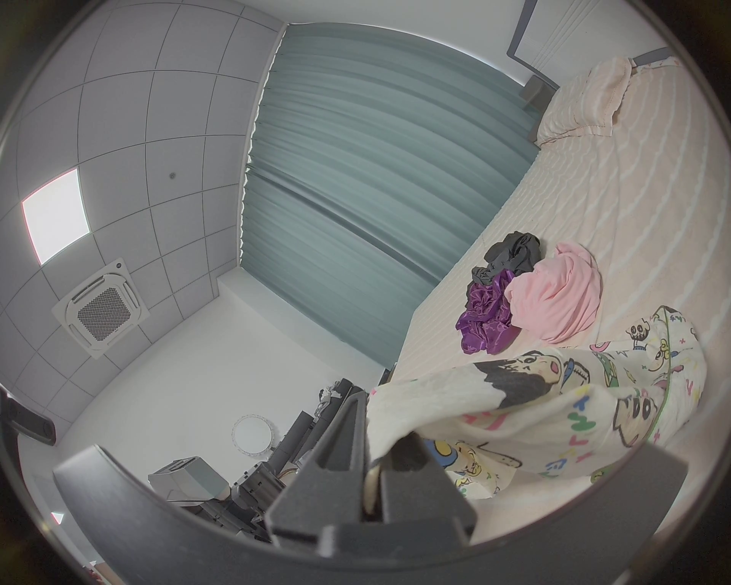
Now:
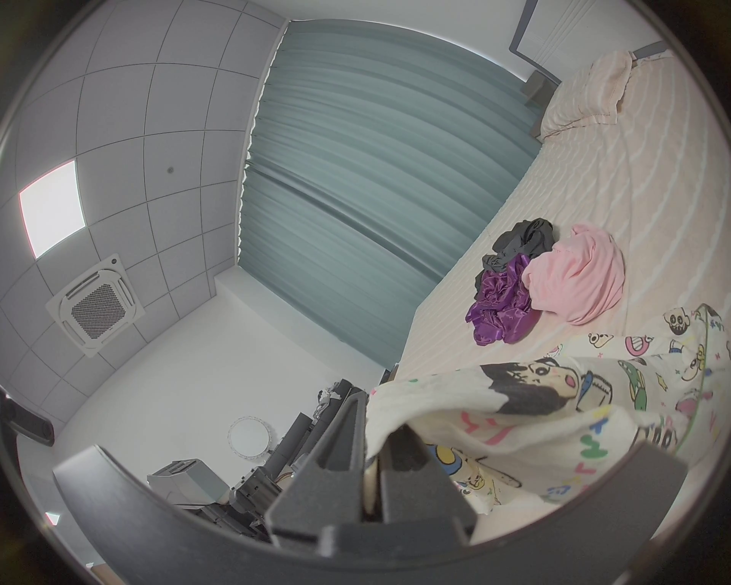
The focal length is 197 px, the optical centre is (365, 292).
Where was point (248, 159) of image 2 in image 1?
[249, 163]
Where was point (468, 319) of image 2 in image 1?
[458, 327]
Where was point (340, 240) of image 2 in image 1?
[340, 244]
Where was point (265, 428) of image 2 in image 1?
[267, 425]
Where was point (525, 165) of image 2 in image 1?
[523, 170]
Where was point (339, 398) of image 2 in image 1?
[340, 397]
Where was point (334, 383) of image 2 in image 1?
[335, 382]
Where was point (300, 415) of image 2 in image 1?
[302, 413]
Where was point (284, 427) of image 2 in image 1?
[286, 424]
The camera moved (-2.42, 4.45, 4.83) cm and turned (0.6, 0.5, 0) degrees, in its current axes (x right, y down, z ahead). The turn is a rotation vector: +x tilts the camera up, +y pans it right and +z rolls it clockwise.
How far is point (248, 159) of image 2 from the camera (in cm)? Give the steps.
Match in image 1: (249, 163)
Lens distortion: too large to triangulate
Depth by eye: about 181.8 cm
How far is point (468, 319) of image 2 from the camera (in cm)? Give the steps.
Match in image 1: (458, 327)
Lens distortion: too large to triangulate
Depth by eye: about 67.8 cm
